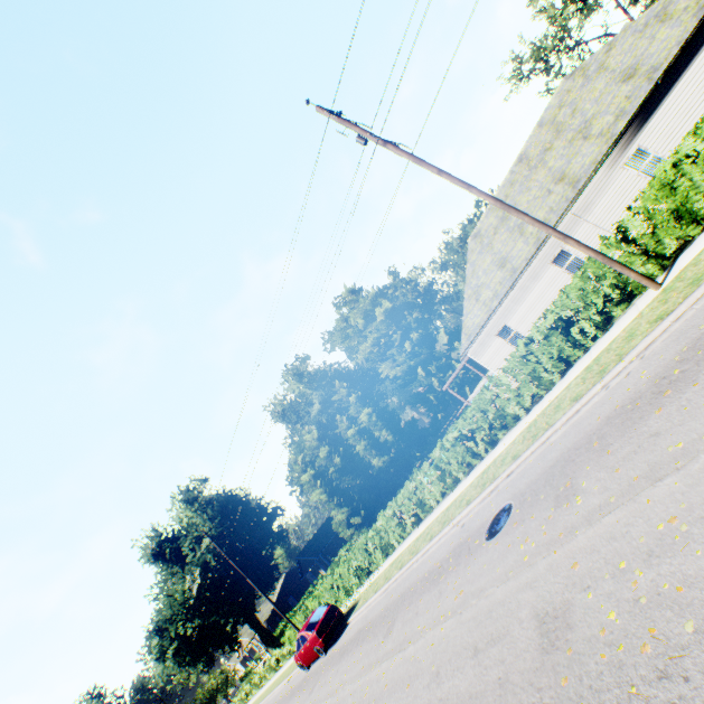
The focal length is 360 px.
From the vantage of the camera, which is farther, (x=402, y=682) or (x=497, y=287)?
(x=497, y=287)

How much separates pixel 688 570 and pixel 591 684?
5.09 feet

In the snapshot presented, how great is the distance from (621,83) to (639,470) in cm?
1970

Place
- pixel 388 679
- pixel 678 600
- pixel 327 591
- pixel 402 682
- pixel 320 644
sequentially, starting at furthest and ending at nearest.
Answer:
pixel 327 591
pixel 320 644
pixel 388 679
pixel 402 682
pixel 678 600

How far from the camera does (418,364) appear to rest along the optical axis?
177ft

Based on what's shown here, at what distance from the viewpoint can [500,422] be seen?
13.8 metres

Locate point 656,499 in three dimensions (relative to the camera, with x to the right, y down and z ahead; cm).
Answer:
(393, 190, 457)

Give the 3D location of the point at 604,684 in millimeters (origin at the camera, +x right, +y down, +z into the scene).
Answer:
(2534, 3324, 3560)

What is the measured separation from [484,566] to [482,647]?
218 cm

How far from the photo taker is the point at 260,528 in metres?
56.6

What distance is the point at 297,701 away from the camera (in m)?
17.0

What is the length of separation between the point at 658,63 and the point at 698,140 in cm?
1032

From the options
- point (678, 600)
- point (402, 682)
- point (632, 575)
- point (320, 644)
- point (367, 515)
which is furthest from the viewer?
point (367, 515)

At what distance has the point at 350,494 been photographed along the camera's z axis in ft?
128

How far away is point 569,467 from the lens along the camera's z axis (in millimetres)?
7433

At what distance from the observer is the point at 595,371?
9.48m

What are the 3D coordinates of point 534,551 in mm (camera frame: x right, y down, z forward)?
(3318, 3613, 6466)

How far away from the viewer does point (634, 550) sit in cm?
436

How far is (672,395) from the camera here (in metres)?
5.78

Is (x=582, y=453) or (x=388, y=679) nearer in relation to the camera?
(x=582, y=453)

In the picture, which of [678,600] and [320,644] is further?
[320,644]

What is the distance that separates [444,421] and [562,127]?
48.4 meters

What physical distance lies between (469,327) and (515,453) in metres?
13.1
